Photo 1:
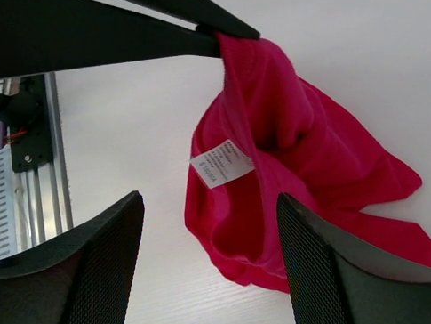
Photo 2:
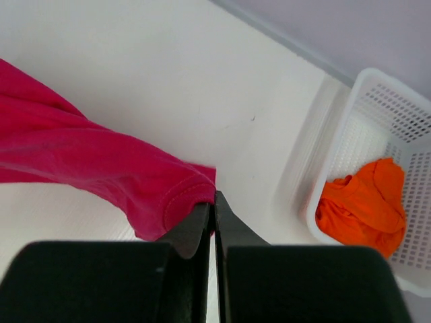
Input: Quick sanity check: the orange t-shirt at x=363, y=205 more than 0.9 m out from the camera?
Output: No.
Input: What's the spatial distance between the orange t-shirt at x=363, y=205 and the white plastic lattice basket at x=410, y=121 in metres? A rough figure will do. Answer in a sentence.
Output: The straight-line distance between the orange t-shirt at x=363, y=205 and the white plastic lattice basket at x=410, y=121 is 0.22 m.
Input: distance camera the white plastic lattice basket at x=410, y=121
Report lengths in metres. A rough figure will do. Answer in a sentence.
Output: Measured from the camera, the white plastic lattice basket at x=410, y=121 is 0.54 m away.
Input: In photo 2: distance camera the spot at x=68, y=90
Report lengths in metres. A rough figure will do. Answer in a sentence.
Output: Measured from the camera, the spot at x=68, y=90 is 0.48 m away.
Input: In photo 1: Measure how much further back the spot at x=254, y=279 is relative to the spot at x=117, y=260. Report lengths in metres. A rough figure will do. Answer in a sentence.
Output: Compared with the spot at x=117, y=260, the spot at x=254, y=279 is farther from the lens by 0.29 m.
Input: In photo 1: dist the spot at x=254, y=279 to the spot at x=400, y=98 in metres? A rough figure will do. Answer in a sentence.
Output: Measured in 3D, the distance from the spot at x=254, y=279 to the spot at x=400, y=98 is 0.28 m.
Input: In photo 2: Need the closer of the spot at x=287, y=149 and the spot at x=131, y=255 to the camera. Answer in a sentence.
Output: Looking at the spot at x=287, y=149 and the spot at x=131, y=255, what sits nearer the lens is the spot at x=131, y=255.
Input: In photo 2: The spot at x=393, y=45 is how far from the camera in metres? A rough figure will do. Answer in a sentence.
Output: The spot at x=393, y=45 is at a depth of 0.51 m.
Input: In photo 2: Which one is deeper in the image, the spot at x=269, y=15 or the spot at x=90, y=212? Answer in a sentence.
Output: Checking the spot at x=90, y=212 against the spot at x=269, y=15, the farther from the camera turns out to be the spot at x=269, y=15.
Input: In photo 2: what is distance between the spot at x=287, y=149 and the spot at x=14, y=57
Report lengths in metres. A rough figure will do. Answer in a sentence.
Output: In the real scene, the spot at x=287, y=149 and the spot at x=14, y=57 are separated by 0.54 m, point to point.
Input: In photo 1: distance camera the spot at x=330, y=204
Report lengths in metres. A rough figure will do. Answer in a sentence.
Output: The spot at x=330, y=204 appears at a camera distance of 0.39 m.
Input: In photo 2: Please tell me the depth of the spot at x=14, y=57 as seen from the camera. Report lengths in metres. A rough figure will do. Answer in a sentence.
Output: The spot at x=14, y=57 appears at a camera distance of 0.47 m.
